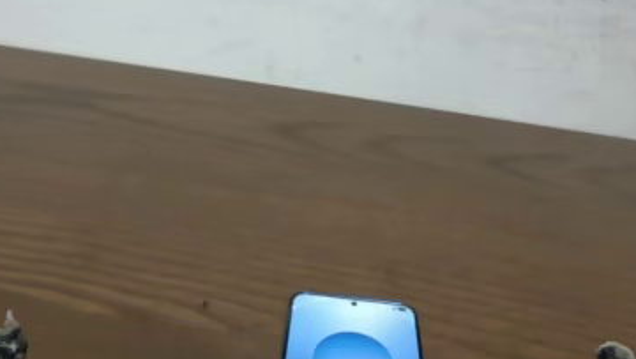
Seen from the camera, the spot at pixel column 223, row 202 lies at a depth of 0.422 metres.
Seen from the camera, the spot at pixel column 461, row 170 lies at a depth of 0.511 metres.
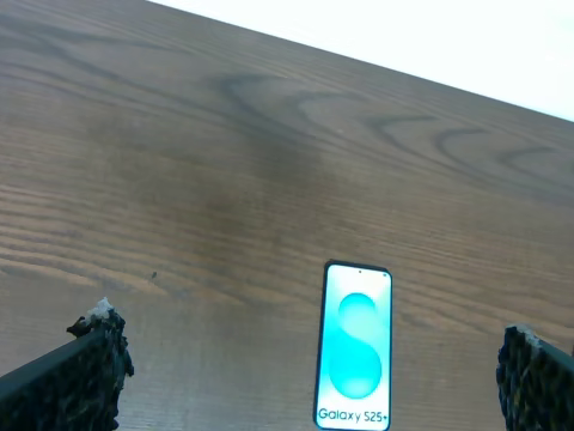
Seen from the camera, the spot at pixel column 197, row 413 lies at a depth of 0.346 metres.
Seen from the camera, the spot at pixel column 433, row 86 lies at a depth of 0.549 metres.
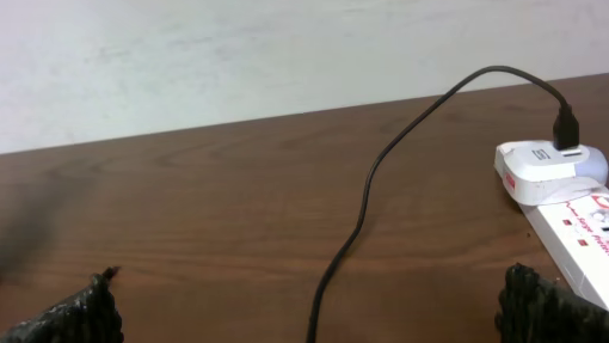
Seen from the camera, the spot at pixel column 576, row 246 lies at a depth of 0.272 metres.
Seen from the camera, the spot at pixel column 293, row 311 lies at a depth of 0.301 metres.
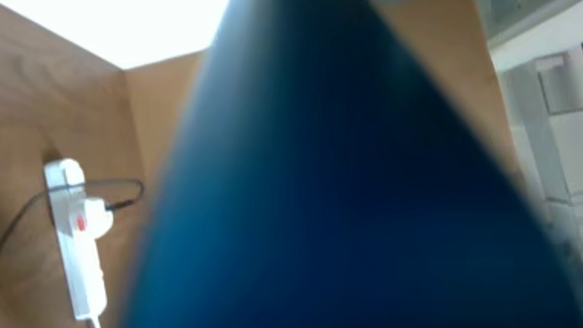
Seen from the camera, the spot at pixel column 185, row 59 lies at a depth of 1.067 metres.
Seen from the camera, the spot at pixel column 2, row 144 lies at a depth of 0.554 metres.
